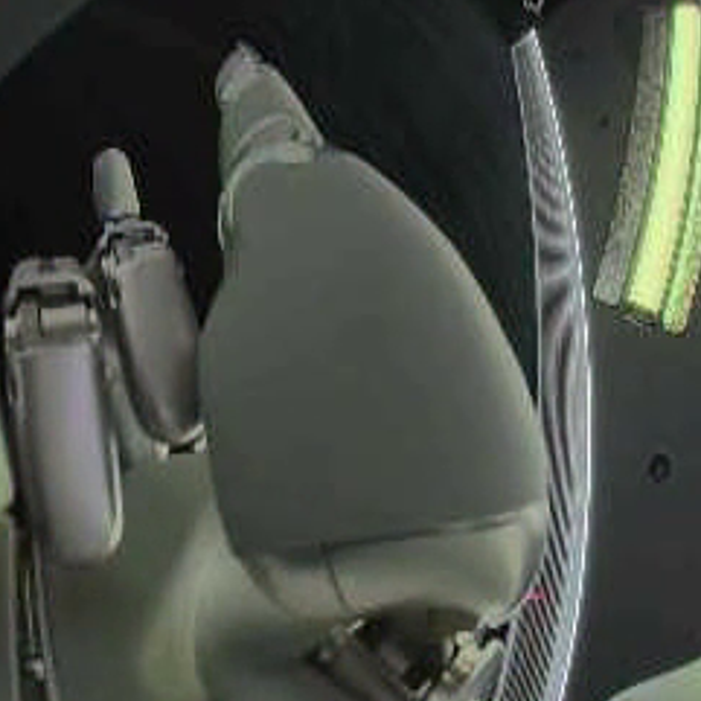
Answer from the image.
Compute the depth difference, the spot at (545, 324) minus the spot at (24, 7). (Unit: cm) ~134.9 cm.
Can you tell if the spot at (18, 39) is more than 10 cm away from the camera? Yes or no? Yes.
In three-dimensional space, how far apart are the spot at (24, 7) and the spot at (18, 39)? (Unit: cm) ~3.0 cm.
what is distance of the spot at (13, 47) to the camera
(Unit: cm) ~18.5 cm.
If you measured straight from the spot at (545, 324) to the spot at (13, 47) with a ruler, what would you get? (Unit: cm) ~169.2 cm.
